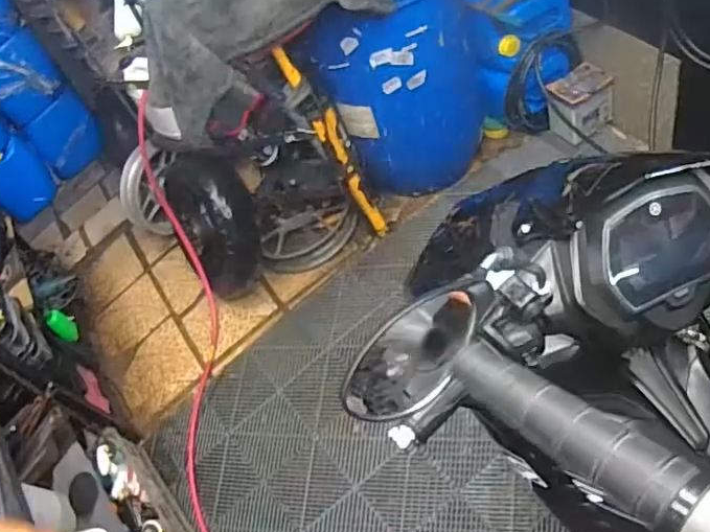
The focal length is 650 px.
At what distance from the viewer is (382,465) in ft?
5.31

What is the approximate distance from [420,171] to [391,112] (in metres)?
0.31

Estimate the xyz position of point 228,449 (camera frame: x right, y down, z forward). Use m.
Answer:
(-0.374, 0.508, 1.766)

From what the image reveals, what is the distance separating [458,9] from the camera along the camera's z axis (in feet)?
5.64

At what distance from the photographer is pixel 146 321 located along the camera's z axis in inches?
86.03

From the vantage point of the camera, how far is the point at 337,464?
1652mm

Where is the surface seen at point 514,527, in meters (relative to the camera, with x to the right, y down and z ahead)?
(0.374, 0.628, 1.423)

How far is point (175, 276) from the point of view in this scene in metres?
2.34

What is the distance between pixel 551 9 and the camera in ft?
5.94

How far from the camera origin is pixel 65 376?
1928 millimetres

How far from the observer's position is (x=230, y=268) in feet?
6.47

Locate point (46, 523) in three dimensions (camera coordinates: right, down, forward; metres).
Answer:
(-0.748, 0.552, 1.287)

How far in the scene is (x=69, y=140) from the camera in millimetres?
2752
